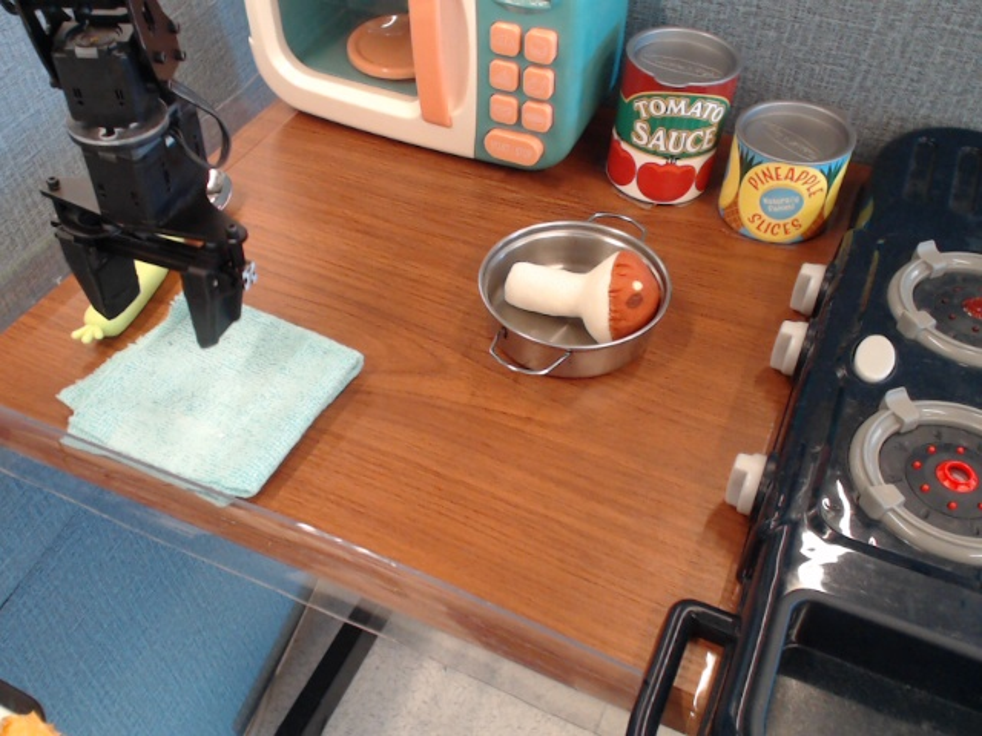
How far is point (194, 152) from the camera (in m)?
0.42
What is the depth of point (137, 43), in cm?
36.3
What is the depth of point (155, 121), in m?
0.38
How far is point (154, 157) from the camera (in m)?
0.39
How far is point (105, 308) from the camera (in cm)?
45.3
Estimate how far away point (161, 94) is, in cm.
37.6
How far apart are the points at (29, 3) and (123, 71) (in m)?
0.04
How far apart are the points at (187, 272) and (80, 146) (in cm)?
6.8
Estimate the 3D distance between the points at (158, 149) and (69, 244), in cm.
7.3
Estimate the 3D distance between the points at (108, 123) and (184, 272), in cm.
7.1
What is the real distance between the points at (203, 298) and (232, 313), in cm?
3.7
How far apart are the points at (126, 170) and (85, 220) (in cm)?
5.7
